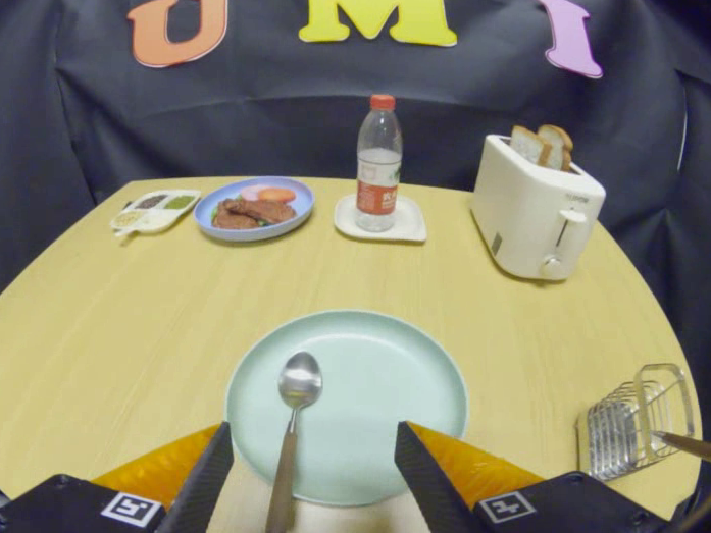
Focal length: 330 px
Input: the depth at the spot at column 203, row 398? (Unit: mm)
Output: It's about 253 mm away.
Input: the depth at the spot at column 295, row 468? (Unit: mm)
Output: It's about 205 mm away.
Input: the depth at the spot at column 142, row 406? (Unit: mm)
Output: It's about 234 mm away.
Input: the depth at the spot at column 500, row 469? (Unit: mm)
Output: It's about 85 mm away.
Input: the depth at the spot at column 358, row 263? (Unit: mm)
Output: It's about 443 mm away.
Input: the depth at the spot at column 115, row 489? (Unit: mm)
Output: It's about 55 mm away.
